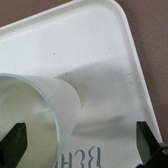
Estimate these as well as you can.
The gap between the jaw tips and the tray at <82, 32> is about 91 millimeters.
